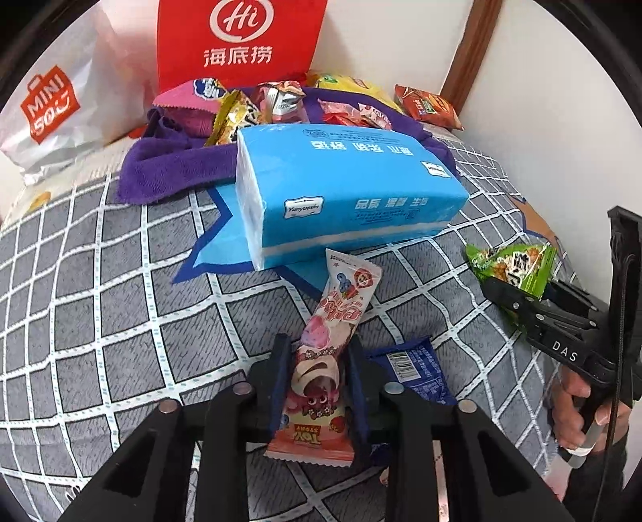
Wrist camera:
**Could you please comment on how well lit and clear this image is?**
The image is brightly lit and mostly clear.

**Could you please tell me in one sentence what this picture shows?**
A black gripper is positioned over a red-and-white snack packet on a grey checked cloth, with other colourful packets, a blue pack, a purple cloth and bags around it.

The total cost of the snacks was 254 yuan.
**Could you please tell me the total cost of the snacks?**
The total cost of the snacks was 254 yuan.

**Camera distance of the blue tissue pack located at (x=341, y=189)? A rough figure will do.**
12 cm

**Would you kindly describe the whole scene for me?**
A grey cloth with a white grid pattern covers a surface, and a large blue pack and several colourful snack packets lie on it alongside a purple cloth. A red bag and a white plastic bag stand at the back against a pale wall. A black gripper reaches in from the bottom, and a person's hand holds another black device on the right.

